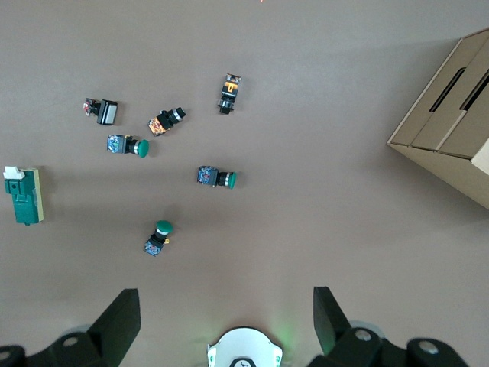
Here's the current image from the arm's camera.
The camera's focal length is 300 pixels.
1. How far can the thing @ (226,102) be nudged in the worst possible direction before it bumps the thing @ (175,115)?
roughly 7.3 cm
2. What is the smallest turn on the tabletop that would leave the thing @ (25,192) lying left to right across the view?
roughly 89 degrees
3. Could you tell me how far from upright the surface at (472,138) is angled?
roughly 1 degree
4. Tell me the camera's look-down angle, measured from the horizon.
roughly 77 degrees
